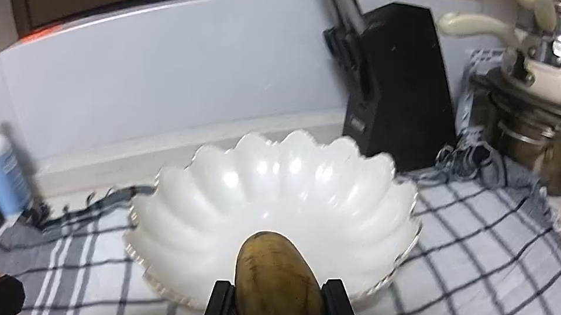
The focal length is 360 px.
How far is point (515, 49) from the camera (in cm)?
39.2
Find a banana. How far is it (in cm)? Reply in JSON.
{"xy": [279, 304], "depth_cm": 10.6}
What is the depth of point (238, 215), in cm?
42.8
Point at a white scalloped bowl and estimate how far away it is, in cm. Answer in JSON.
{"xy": [338, 203], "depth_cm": 41.7}
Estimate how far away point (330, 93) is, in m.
0.537
